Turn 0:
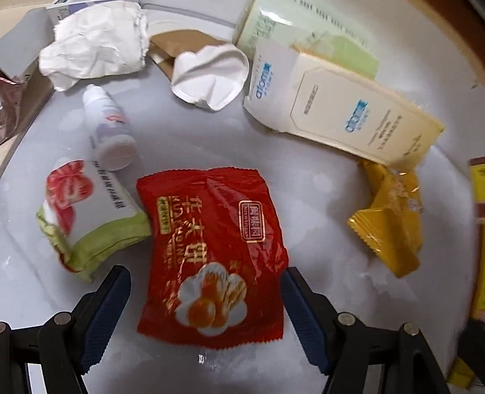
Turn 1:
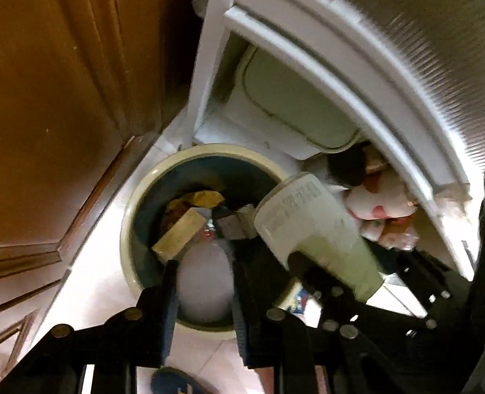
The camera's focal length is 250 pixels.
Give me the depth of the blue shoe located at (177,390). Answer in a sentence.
From the look of it, the blue shoe located at (177,390) is 0.415 metres from the camera.

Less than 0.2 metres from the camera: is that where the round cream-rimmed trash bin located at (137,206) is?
No

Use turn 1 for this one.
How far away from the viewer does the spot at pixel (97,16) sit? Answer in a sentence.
The camera depth at the spot at pixel (97,16) is 0.109 metres.

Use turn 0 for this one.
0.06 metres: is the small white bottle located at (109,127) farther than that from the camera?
Yes

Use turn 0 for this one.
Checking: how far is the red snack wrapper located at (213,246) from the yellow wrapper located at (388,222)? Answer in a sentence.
From the red snack wrapper located at (213,246) to the yellow wrapper located at (388,222) it is 0.102 metres.

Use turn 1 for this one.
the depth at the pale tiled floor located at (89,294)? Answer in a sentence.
Seen from the camera, the pale tiled floor located at (89,294) lies at a depth of 0.442 metres.

